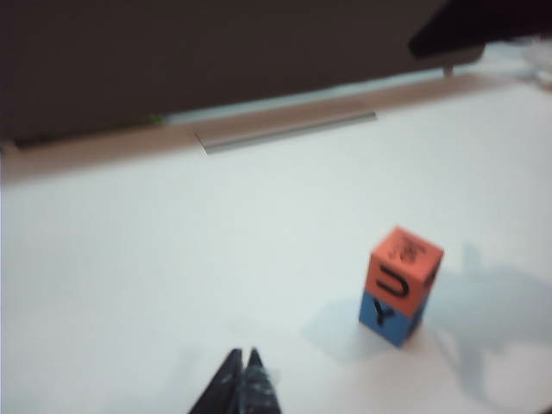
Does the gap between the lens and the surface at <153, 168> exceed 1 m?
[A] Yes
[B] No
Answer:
[B]
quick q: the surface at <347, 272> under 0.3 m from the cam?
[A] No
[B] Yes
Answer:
[A]
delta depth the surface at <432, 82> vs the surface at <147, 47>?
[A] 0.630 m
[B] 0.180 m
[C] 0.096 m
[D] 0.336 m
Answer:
[D]
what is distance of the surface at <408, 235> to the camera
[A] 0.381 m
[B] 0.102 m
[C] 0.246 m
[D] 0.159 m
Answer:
[A]
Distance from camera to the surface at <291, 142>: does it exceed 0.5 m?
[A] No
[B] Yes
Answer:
[B]
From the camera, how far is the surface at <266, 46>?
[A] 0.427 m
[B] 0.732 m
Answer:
[B]
